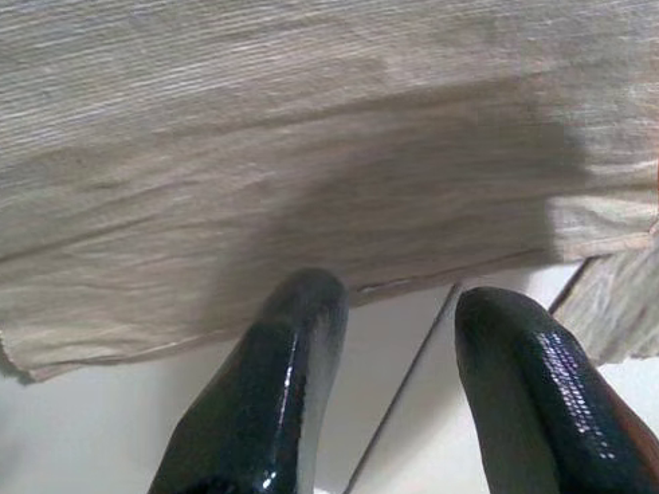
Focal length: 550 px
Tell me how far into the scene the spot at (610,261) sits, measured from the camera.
296 mm

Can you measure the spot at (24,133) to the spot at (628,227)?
262 mm

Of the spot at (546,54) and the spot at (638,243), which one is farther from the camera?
the spot at (638,243)

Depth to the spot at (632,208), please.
256 mm

